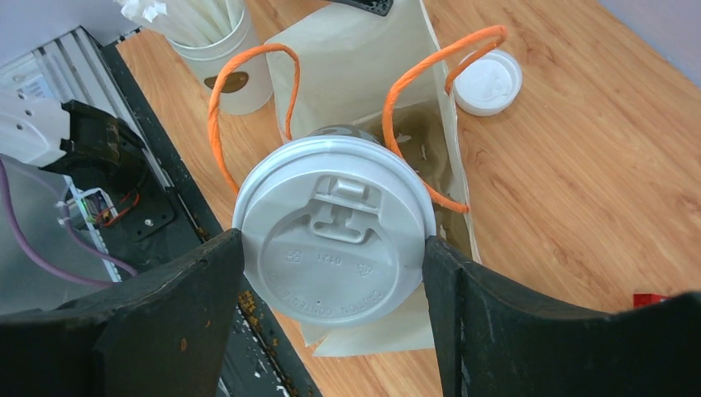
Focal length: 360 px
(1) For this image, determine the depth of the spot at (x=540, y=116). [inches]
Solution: 20.9
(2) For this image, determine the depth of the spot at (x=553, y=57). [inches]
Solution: 22.0
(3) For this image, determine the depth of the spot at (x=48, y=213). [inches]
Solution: 20.5
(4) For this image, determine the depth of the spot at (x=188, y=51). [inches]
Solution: 16.4
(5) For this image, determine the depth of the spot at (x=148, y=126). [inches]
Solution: 22.4
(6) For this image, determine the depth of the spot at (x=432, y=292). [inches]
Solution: 5.0
